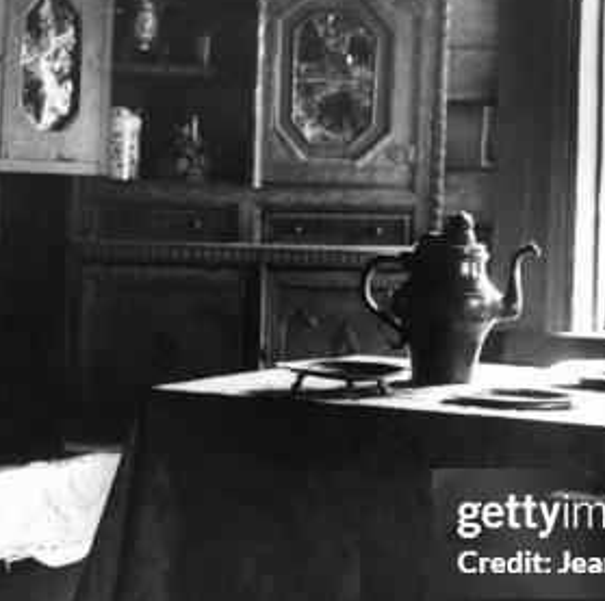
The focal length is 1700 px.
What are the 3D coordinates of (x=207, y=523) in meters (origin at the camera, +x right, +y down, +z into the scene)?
(-0.20, 0.48, 3.63)

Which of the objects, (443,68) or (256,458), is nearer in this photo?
(256,458)

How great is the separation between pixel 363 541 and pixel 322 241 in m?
1.76

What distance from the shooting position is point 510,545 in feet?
10.8

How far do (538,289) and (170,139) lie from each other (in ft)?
4.07

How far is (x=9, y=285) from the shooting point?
17.2 ft

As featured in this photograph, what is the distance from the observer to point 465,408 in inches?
134

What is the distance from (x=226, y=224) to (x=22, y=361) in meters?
0.78

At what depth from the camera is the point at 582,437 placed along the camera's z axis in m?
3.24

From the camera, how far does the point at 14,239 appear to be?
5.24 metres

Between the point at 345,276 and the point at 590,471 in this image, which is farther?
the point at 345,276

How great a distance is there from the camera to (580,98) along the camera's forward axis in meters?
5.08

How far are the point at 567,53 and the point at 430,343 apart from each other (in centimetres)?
161

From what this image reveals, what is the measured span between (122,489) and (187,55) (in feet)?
6.69

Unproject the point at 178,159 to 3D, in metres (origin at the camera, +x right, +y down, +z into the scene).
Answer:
(-0.38, -0.44, 5.27)

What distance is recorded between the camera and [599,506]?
10.6ft

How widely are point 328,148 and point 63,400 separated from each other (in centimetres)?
110

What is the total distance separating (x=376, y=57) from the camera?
508cm

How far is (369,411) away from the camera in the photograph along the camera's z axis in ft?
11.2

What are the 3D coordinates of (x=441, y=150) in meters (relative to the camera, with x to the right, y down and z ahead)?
(0.41, -0.44, 5.01)

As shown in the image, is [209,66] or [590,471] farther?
[209,66]
